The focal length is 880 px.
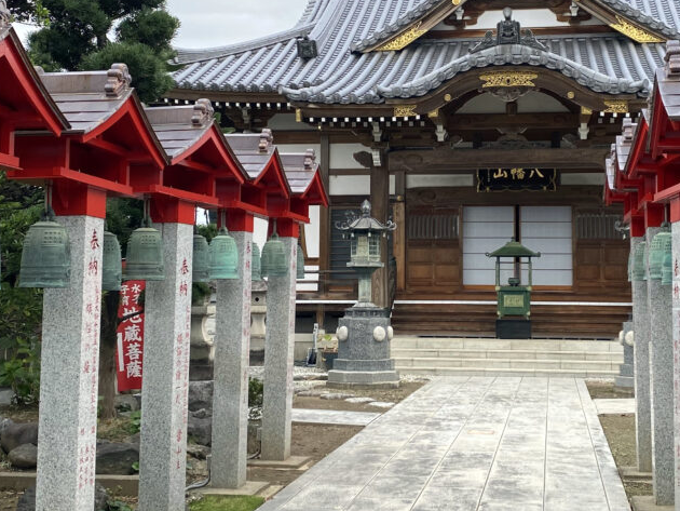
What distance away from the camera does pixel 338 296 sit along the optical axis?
806 inches

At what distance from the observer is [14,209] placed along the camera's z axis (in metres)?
11.1

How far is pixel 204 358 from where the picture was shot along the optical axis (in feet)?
57.6

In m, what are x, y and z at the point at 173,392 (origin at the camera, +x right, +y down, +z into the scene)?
(-1.34, 1.11, 7.45)

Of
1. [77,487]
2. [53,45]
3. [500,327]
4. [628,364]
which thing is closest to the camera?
[77,487]

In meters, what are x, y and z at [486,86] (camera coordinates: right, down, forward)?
(3.11, -3.58, 18.27)

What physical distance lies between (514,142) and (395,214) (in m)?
3.33

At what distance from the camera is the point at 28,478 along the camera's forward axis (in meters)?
9.46

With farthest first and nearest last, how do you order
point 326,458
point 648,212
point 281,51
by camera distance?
point 281,51 > point 326,458 > point 648,212

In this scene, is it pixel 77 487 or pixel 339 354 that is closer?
pixel 77 487

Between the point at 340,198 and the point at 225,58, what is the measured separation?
5.09 metres

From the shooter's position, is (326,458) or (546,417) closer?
(326,458)

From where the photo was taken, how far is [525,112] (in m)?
19.7

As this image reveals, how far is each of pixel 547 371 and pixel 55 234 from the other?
13.7 metres

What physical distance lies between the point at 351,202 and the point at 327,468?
1193cm

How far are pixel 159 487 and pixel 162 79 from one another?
6.61 metres

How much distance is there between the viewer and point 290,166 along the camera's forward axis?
10803mm

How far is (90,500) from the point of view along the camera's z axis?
20.1ft

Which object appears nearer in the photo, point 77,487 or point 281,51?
point 77,487

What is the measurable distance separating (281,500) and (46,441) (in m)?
3.03

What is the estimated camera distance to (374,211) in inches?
802

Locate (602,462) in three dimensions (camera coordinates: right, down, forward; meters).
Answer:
(2.98, 2.34, 9.84)

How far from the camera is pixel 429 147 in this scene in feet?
67.8
